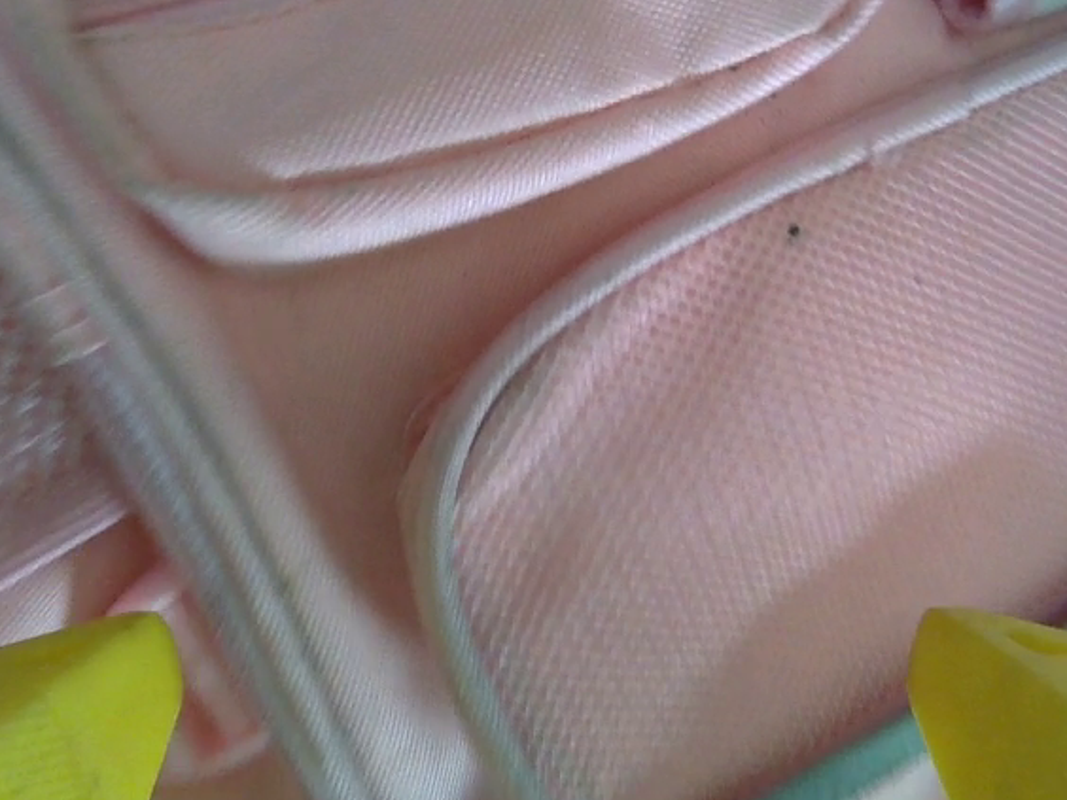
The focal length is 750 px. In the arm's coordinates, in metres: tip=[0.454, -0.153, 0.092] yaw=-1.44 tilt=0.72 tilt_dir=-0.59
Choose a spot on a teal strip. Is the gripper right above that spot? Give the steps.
Teal strip: pixel (842, 780)
Spot straight below the gripper: (520, 633)
Error right in the image ≈ 0.056 m
Error up in the image ≈ -0.031 m
Image right, in the arm's axes = (cos(yaw), sin(yaw)) = (cos(-1.44), sin(-1.44)) = (0.130, -0.991)
Image up, in the arm's axes = (-sin(yaw), cos(yaw)) = (0.991, 0.130)
Move = error right × image right + error up × image up = 0.056 × (0.130, -0.991) + (-0.031) × (0.991, 0.130) = (-0.023, -0.060) m
Goal = tip + move = (0.454, -0.153) + (-0.023, -0.060) = (0.431, -0.213) m
Length of the move = √((-0.023)² + (-0.060)²) = 0.064 m
Lined up (within 0.02 m)? 0.064 ≥ 0.02, so no
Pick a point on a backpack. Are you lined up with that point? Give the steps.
Backpack: pixel (540, 328)
Spot straight below the gripper: (520, 633)
Error right in the image ≈ 0.002 m
Error up in the image ≈ 0.041 m
Image right, in the arm's axes = (cos(yaw), sin(yaw)) = (cos(-1.44), sin(-1.44)) = (0.130, -0.991)
Image up, in the arm's axes = (-sin(yaw), cos(yaw)) = (0.991, 0.130)
Move = error right × image right + error up × image up = 0.002 × (0.130, -0.991) + 0.041 × (0.991, 0.130) = (0.041, 0.003) m
Goal = tip + move = (0.454, -0.153) + (0.041, 0.003) = (0.495, -0.150) m
Length of the move = √(0.041² + 0.003²) = 0.041 m
Lined up (within 0.02 m)? 0.041 ≥ 0.02, so no
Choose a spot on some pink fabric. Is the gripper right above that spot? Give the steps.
Pink fabric: pixel (852, 417)
Spot straight below the gripper: (520, 633)
Error right in the image ≈ 0.054 m
Error up in the image ≈ 0.028 m
Image right, in the arm's axes = (cos(yaw), sin(yaw)) = (cos(-1.44), sin(-1.44)) = (0.130, -0.991)
Image up, in the arm's axes = (-sin(yaw), cos(yaw)) = (0.991, 0.130)
Move = error right × image right + error up × image up = 0.054 × (0.130, -0.991) + 0.028 × (0.991, 0.130) = (0.035, -0.050) m
Goal = tip + move = (0.454, -0.153) + (0.035, -0.050) = (0.489, -0.203) m
Length of the move = √(0.035² + (-0.050)²) = 0.061 m
Lined up (within 0.02 m)? 0.061 ≥ 0.02, so no
